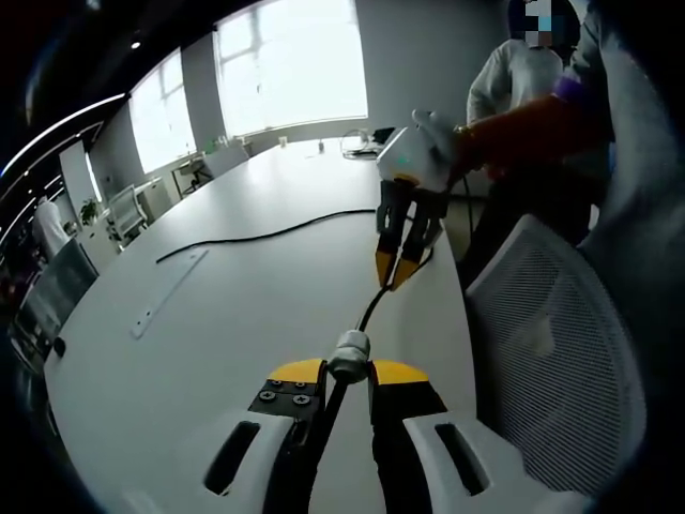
Distance of point (x=213, y=126) from the lens? I need it in cm. A rough figure will do. Digits only.
Answer: 238
Depth estimate for point (x=229, y=182), please. I need it in cm. A rough figure will do. Digits only.
Answer: 102
Point (x=180, y=130) and point (x=425, y=139): which is further from the camera?
Answer: point (x=180, y=130)
Could you estimate how far point (x=172, y=278) is from the camera? I need it in cm. A rough figure will do. Digits only.
Answer: 43
What's the distance to point (x=347, y=144) from the camera position? I need it in cm. A rough figure will do. Digits only.
Answer: 146
How far is point (x=293, y=115) from me, looking through this camera? I need it in cm. A rough figure will do. Digits only.
Answer: 216
